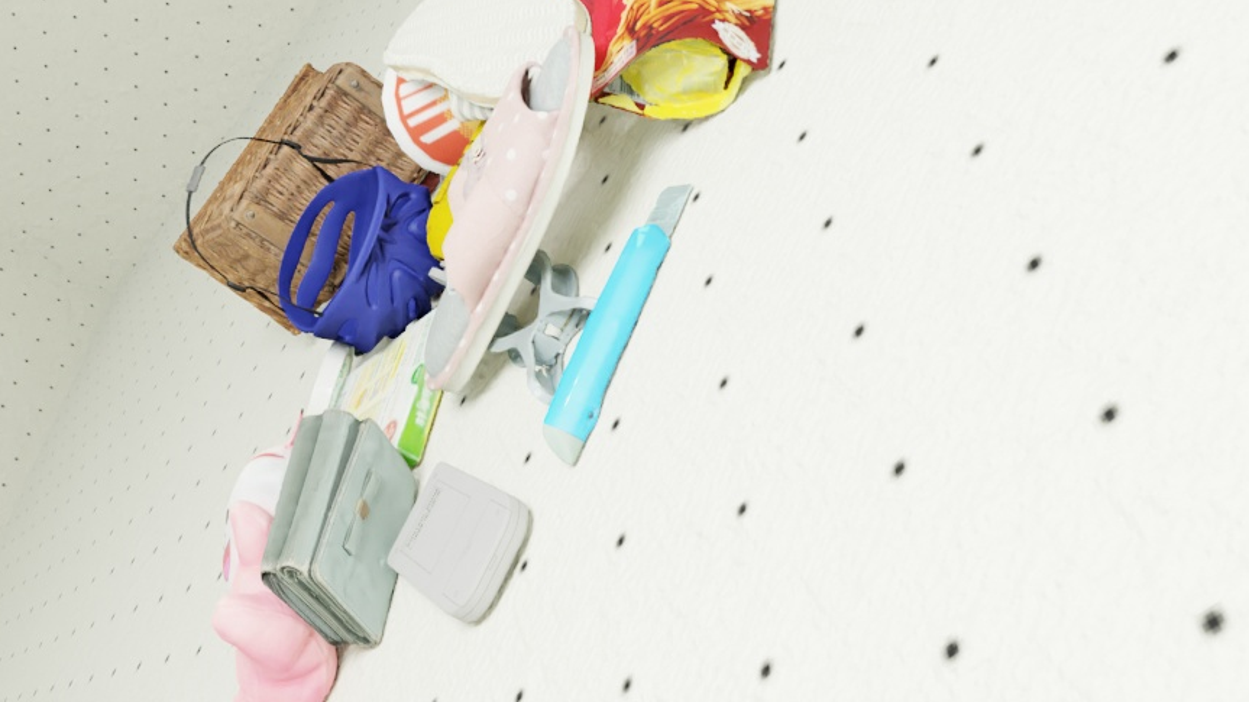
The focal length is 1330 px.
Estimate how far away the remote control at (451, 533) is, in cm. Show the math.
Edges: (489, 483), (430, 601)
Real size parallel to the image plane: about 7.9 cm
Apparent size = sqrt((489 - 430)^2 + (601 - 483)^2) = 132 px
Depth = focal length * real size / apparent size = 1330 * 7.9 / 132 = 79.6 cm
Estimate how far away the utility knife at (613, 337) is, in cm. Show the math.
Edges: (666, 189), (555, 455)
Real size parallel to the image plane: about 16.8 cm
Apparent size = sqrt((666 - 555)^2 + (455 - 189)^2) = 288 px
Depth = focal length * real size / apparent size = 1330 * 16.8 / 288 = 77.6 cm
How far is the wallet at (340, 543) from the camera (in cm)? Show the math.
Edges: (371, 421), (318, 633)
Real size parallel to the image plane: about 14.2 cm
Apparent size = sqrt((371 - 318)^2 + (633 - 421)^2) = 219 px
Depth = focal length * real size / apparent size = 1330 * 14.2 / 219 = 86.2 cm
